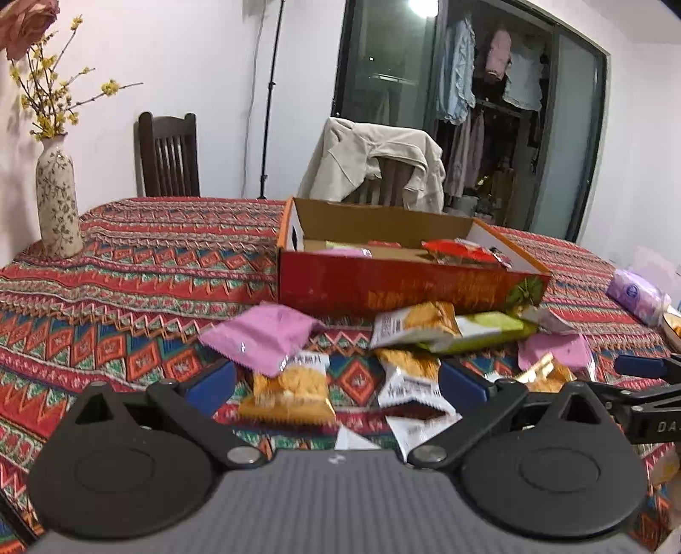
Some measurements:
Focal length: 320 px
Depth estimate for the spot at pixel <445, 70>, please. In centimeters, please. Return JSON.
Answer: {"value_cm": 216.1}
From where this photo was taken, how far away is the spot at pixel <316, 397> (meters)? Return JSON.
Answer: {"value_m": 0.207}
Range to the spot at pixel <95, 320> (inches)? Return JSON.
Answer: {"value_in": 9.8}
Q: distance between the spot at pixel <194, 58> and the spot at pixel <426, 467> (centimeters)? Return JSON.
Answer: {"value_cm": 135.8}
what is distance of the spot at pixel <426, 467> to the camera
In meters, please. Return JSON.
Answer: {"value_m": 0.056}
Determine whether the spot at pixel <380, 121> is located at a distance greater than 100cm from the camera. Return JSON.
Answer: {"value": true}
